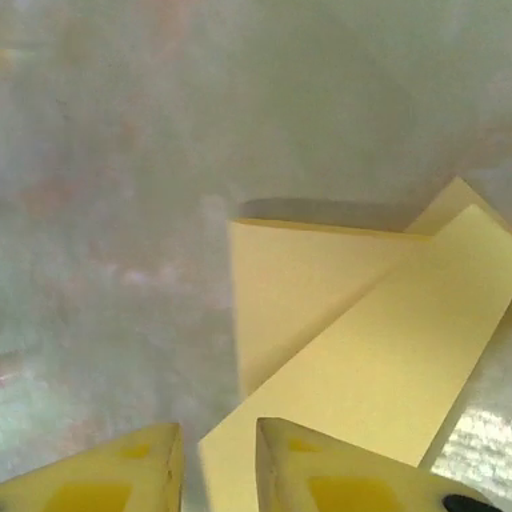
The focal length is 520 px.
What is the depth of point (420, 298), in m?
0.11
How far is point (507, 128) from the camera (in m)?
0.10
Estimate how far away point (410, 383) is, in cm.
11.5
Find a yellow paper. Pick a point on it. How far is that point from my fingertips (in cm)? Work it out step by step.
Where the fingertips would meet: at (218, 445), depth ≈ 9.3 cm
Yellow paper: at (379, 380), depth ≈ 11.9 cm
Ahead = object depth - fingertip depth = 11.9 - 9.3 = 2.6 cm
Right of the fingertips ≈ 3.7 cm
Down from the fingertips ≈ -0.5 cm
Straight-line distance = √(ahead² + right² + down²) = √(2.6² + 3.7² + (-0.5)²) = 4.5 cm
